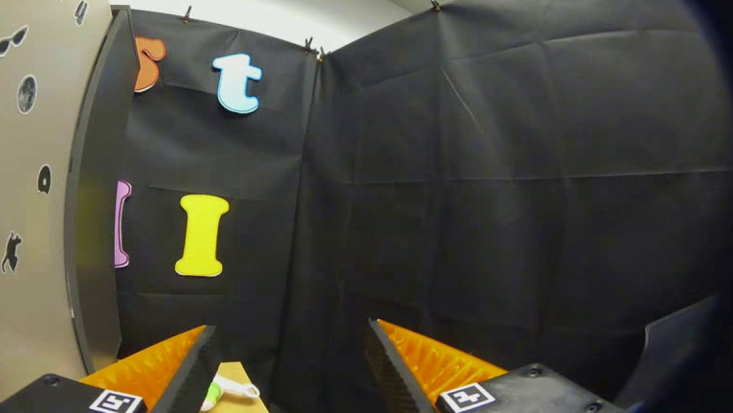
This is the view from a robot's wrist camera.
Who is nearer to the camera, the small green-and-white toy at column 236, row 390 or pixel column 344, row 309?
The small green-and-white toy at column 236, row 390 is closest.

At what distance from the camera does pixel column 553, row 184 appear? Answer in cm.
The camera is 57.4 centimetres from pixel column 553, row 184.

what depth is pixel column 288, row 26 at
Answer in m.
1.204 metres or so.

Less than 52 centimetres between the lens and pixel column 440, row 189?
nope

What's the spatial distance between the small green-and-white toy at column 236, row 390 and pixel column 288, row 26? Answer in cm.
The distance is about 163.0 centimetres.

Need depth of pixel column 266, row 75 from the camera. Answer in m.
1.101 metres, roughly.

